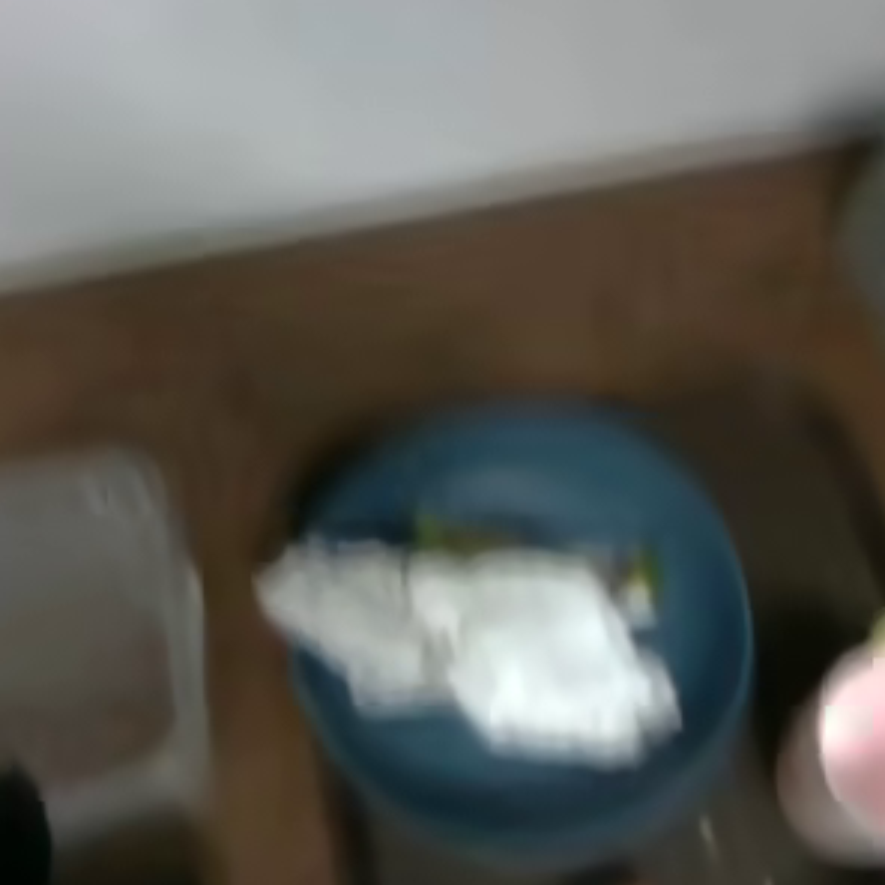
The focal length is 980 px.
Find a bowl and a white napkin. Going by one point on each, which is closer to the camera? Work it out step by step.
Bowl: pixel (539, 473), depth ≈ 48.0 cm
White napkin: pixel (485, 632), depth ≈ 40.6 cm
Compare the depths: 40.6 < 48.0
Closer to the camera: white napkin
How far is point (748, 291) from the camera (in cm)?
57.3
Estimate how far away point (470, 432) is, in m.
0.47
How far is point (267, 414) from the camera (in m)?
0.51
